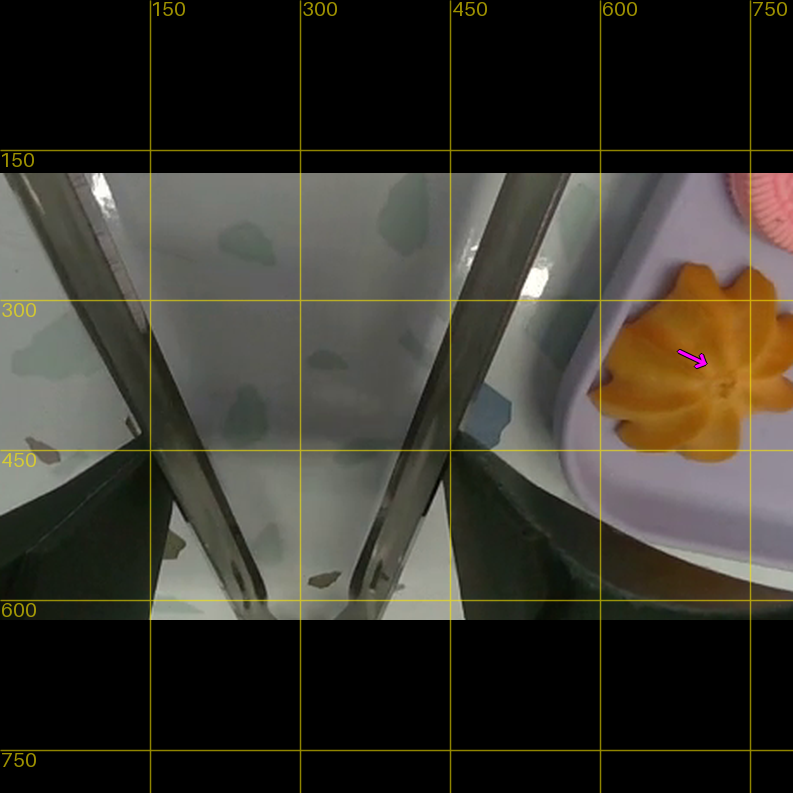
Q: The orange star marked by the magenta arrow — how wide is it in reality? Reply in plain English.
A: Something like 4.1 centimeters.
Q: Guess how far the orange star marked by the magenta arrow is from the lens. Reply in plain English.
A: Depth: 13.1 centimeters.
